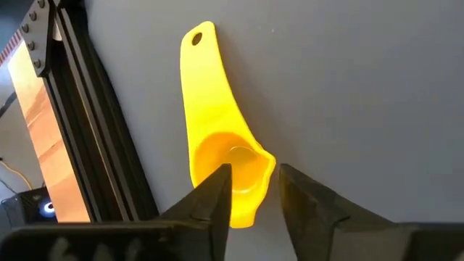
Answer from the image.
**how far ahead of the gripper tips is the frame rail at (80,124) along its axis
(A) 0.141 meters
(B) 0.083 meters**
(A) 0.141 meters

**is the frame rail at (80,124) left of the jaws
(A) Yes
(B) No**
(A) Yes

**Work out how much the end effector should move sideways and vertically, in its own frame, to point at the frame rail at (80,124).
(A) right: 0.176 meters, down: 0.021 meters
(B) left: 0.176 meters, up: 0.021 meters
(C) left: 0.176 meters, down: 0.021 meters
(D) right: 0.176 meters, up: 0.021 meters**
(C) left: 0.176 meters, down: 0.021 meters

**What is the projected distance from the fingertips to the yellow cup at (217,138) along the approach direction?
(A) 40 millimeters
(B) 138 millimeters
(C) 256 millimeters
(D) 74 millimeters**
(A) 40 millimeters

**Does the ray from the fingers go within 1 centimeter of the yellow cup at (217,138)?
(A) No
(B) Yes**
(A) No

